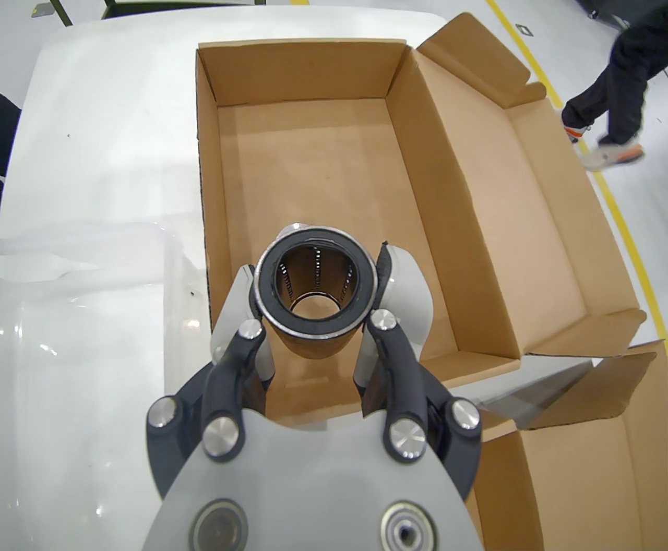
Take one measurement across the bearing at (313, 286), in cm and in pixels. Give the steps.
True size ≈ 5.1 cm
Edge pixels: (276, 332), (354, 239)
Size in pixels = sqrt((354 - 276)^2 + (332 - 239)^2) = 121 px
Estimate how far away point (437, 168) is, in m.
0.231
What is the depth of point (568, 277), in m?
0.275
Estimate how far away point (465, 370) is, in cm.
17.5
